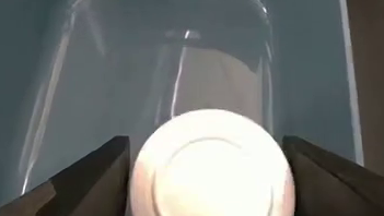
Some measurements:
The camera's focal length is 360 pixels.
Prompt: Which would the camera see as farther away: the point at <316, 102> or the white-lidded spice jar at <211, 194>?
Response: the point at <316, 102>

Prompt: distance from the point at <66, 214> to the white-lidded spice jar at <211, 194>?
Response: 3.2 cm

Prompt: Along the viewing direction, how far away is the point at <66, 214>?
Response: 6.1 cm

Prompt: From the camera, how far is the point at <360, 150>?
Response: 14.1 cm

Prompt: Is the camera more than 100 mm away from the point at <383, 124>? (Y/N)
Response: Y

